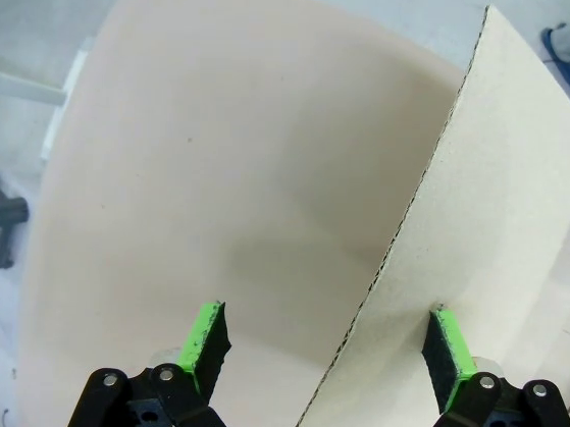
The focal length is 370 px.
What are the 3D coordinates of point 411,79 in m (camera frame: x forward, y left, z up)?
(0.262, -0.097, 0.104)

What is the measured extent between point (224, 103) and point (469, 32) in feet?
3.95

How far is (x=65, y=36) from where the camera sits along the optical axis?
45.54 inches

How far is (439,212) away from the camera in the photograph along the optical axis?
126 millimetres

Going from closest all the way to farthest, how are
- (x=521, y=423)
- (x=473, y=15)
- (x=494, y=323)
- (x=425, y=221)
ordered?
1. (x=521, y=423)
2. (x=425, y=221)
3. (x=494, y=323)
4. (x=473, y=15)

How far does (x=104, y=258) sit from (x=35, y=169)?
1295 millimetres

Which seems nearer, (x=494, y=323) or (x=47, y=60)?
(x=494, y=323)

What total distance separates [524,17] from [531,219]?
1410 mm

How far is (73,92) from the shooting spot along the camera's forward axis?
0.29 metres

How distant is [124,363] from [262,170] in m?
0.22

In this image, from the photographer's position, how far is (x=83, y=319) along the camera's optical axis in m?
0.31

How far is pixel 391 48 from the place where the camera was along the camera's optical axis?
261 millimetres

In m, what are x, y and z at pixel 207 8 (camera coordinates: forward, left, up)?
(0.269, 0.065, 0.169)

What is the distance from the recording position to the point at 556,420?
70 millimetres

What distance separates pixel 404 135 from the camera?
0.27 metres

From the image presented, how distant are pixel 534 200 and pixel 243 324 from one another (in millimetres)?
235

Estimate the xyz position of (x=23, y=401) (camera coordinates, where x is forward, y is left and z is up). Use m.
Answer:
(0.333, 0.327, -0.228)

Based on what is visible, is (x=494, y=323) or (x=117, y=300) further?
(x=117, y=300)

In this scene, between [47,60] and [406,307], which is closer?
[406,307]

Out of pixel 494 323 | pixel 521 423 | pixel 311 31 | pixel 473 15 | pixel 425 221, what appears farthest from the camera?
pixel 473 15

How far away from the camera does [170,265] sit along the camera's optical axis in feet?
0.97

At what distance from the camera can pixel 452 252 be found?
0.13m

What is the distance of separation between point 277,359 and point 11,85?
111.1 centimetres
